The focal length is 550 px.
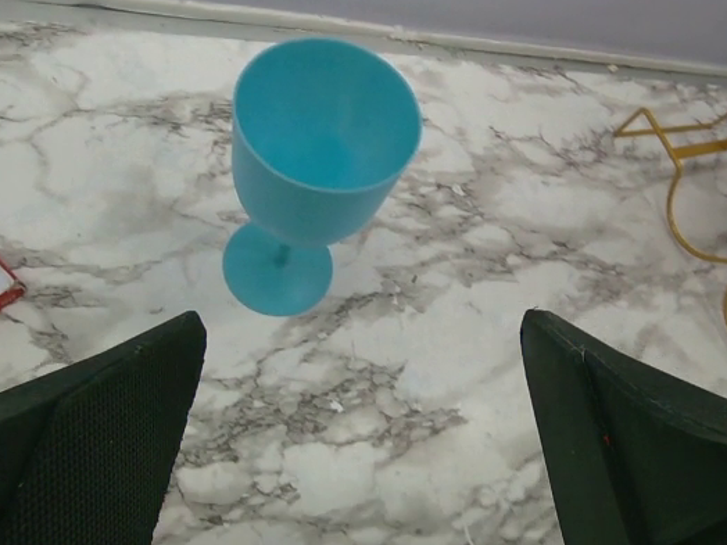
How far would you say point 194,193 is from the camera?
381 mm

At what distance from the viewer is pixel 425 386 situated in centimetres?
37.2

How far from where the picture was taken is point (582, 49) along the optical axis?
0.57 meters

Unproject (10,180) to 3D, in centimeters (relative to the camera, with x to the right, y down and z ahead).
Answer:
(-22.3, -5.8, 35.0)

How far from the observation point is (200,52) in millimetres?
431

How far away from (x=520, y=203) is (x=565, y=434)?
371mm

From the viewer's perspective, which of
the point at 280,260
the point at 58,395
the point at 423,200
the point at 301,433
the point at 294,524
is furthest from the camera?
the point at 423,200

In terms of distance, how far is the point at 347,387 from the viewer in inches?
14.04

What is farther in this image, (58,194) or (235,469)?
(58,194)

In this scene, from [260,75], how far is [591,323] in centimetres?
32.5

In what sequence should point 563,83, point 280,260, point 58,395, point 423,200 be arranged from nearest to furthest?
point 58,395 < point 280,260 < point 423,200 < point 563,83

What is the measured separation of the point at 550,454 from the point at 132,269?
29.6 centimetres

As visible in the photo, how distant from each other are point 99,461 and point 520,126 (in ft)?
1.56

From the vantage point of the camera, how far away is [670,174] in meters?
0.53

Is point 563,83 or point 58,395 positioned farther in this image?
point 563,83

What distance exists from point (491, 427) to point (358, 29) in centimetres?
36.1

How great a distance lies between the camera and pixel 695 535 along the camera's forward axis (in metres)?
0.07

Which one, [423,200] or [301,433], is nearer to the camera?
[301,433]

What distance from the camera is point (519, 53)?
1.774 ft

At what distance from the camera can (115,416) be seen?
4.01 inches

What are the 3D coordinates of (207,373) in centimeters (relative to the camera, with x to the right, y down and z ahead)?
(-9.4, 6.1, 33.6)

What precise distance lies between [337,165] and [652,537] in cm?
24.7

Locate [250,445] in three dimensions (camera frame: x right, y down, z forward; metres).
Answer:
(-0.066, 0.102, 0.327)
